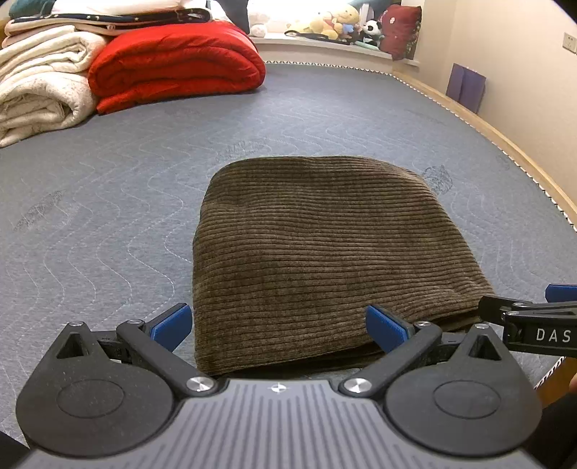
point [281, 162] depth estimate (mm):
280
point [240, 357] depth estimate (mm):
177
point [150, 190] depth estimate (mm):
366
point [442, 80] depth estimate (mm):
1118
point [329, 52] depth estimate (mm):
1099
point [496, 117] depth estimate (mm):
925
